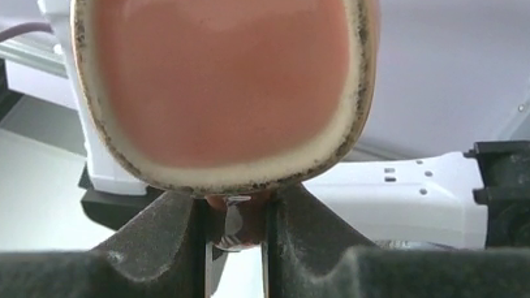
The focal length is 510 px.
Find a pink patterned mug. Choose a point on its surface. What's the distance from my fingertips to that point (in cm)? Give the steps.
Where the fingertips would meet: at (237, 156), depth: about 15.0 cm
Pink patterned mug: at (225, 17), depth: about 8.1 cm
Forward = object depth - fingertip depth = 8.1 - 15.0 = -6.9 cm
Right of the fingertips: about -0.1 cm
Down from the fingertips: about -2.9 cm
Total distance = sqrt(forward^2 + right^2 + down^2) = sqrt((-6.9)^2 + (-0.1)^2 + (-2.9)^2) = 7.5 cm
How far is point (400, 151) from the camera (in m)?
0.780
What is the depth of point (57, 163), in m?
2.918
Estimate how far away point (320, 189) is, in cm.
40.5
